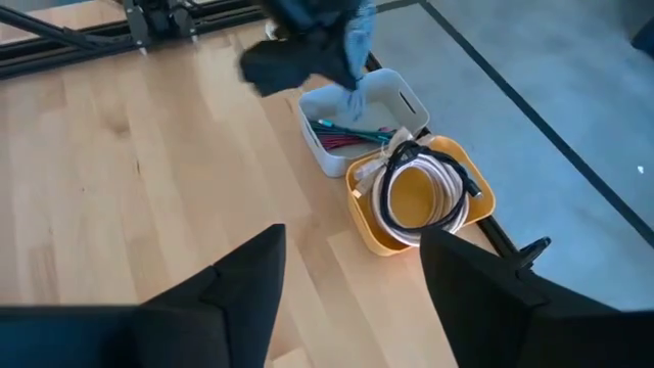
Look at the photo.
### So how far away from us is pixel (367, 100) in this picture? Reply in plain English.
It's about 0.639 meters away.

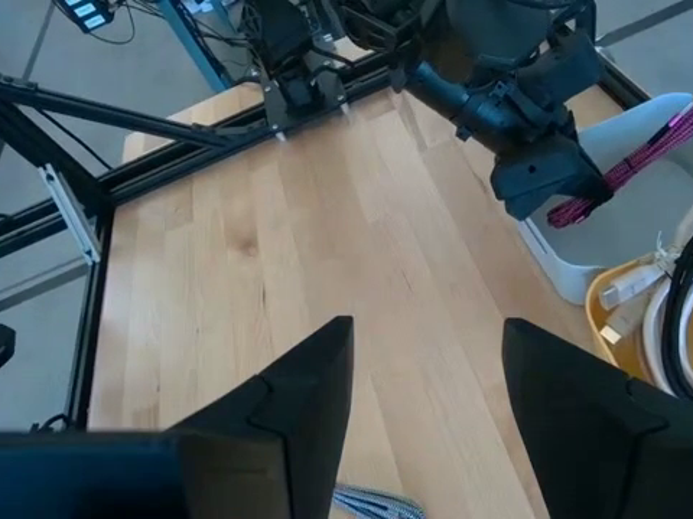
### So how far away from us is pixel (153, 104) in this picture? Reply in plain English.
It's about 2.572 meters away.

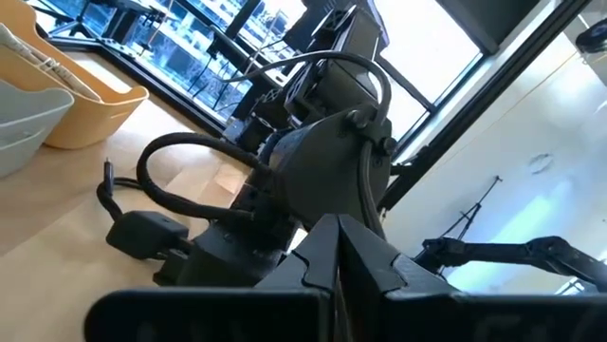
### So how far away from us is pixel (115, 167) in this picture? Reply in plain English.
It's about 0.391 meters away.

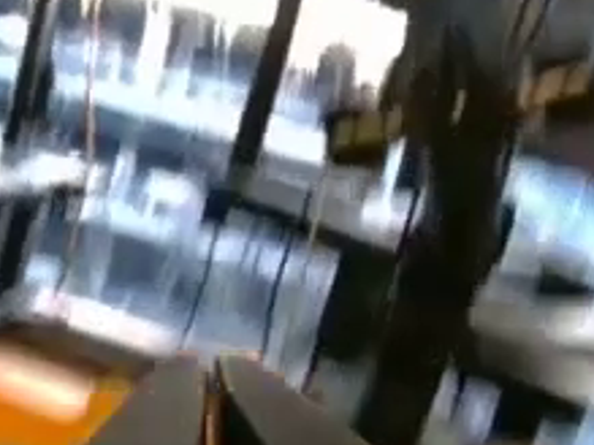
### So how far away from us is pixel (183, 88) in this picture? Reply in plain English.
It's about 3.454 meters away.

